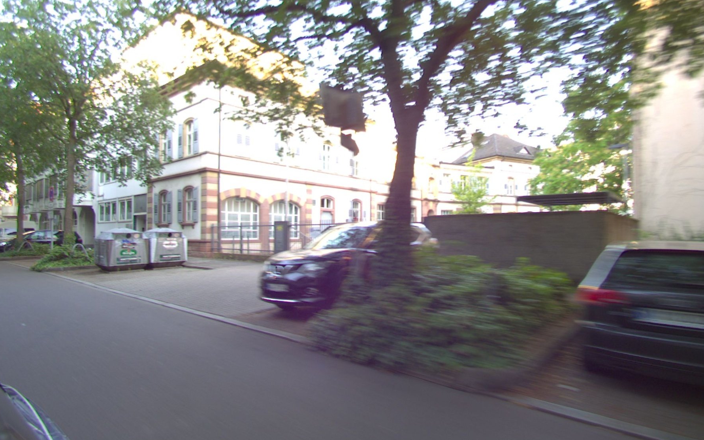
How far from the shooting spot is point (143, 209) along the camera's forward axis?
2548 centimetres

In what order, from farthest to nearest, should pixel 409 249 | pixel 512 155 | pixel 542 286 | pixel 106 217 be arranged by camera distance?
pixel 512 155
pixel 106 217
pixel 542 286
pixel 409 249

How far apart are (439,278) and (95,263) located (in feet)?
48.2

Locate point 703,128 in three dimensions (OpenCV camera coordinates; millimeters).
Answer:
(12581, -3169, 14153)

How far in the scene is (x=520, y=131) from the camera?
9.19 meters

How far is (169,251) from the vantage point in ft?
52.7

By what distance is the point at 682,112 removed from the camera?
14604mm

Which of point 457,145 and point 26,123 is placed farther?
point 457,145

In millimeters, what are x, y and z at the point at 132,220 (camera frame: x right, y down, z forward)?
(-14699, 14, 26351)

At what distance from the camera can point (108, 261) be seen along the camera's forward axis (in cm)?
1436

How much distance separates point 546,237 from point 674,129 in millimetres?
9428

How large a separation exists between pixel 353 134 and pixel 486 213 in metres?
6.25

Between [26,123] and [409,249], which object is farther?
[26,123]

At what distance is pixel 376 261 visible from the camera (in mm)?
6179

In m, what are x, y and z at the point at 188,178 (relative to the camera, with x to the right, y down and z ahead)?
(-8.91, -2.21, 21.46)

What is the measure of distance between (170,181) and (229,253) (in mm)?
5829

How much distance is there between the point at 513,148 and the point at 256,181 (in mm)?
35269

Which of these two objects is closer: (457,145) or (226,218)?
(226,218)

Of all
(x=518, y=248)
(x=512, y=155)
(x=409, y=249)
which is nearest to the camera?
(x=409, y=249)

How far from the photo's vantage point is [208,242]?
784 inches

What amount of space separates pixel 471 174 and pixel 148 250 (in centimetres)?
3367

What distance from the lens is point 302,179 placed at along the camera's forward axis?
25.1 m

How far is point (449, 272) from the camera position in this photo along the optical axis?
5.54 metres
